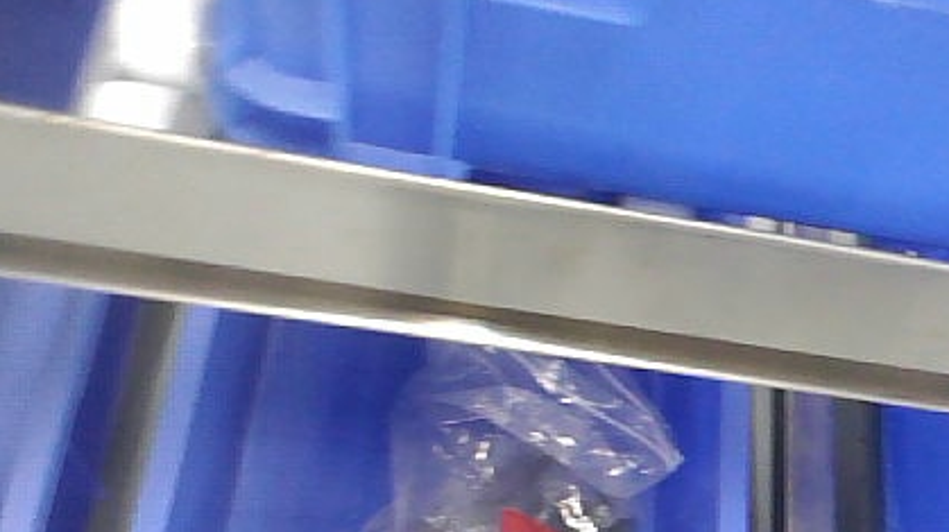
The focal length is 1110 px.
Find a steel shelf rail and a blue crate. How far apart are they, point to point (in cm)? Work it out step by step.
Steel shelf rail: at (311, 211), depth ≈ 29.7 cm
Blue crate: at (266, 478), depth ≈ 78.7 cm
Difference in the image plane ≈ 19.1 cm
Depth difference = 78.7 - 29.7 = 49.0 cm
Total distance = √(difference in the image plane² + depth difference²) = √(19.1² + 49.0²) = 52.6 cm
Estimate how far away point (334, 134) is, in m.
0.325
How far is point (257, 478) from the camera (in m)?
0.786
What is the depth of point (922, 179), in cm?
32.4
